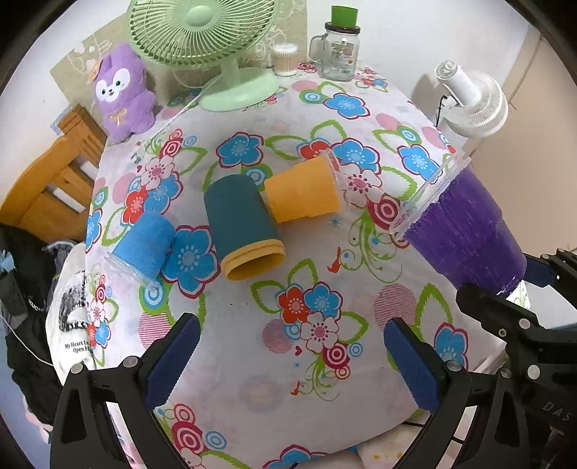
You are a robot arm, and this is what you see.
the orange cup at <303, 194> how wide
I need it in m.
0.074 m
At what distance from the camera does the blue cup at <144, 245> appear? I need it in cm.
20.8 cm
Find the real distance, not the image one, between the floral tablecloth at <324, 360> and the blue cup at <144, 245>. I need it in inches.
9.2 in
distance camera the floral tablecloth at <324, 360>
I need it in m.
0.215 m
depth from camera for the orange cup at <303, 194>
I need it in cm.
21.9 cm
